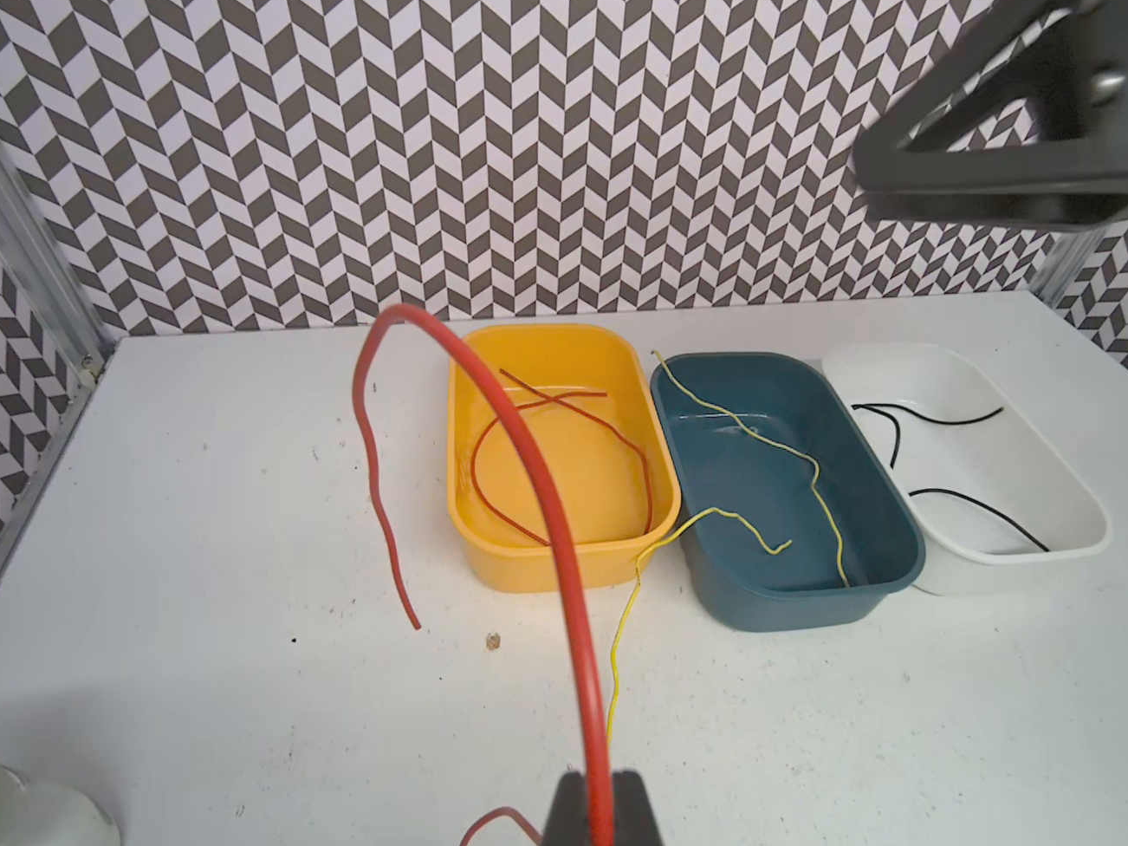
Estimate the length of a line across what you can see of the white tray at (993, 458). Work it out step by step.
Physical size ≈ 24.7 cm
Edge pixels: (923, 344), (1027, 588)
Size in the image = √((1027 - 923)² + (588 - 344)²) = 265 px
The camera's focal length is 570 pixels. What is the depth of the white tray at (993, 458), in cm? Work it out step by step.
Depth = focal length × physical size / size in the image = 570 × 24.7 / 265 = 53.1 cm
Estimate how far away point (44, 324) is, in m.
0.561
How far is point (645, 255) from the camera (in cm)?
69.1
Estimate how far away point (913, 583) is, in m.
0.395
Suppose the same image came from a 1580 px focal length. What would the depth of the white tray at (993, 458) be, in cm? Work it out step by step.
Depth = focal length × physical size / size in the image = 1580 × 24.7 / 265 = 147.3 cm
